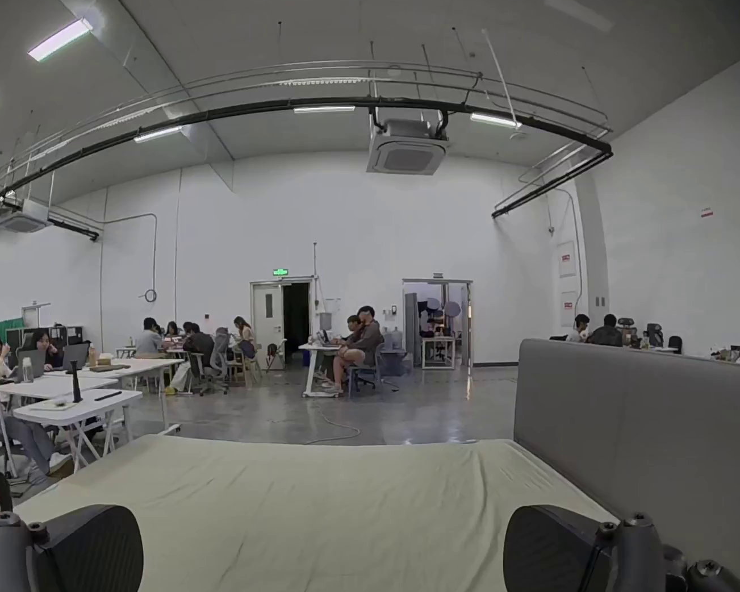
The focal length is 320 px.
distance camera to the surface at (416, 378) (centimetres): 611.0
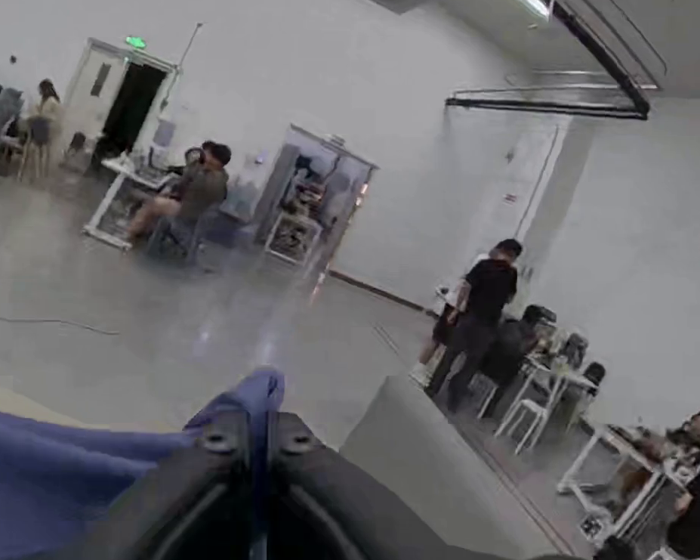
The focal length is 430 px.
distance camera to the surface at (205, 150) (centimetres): 381.2
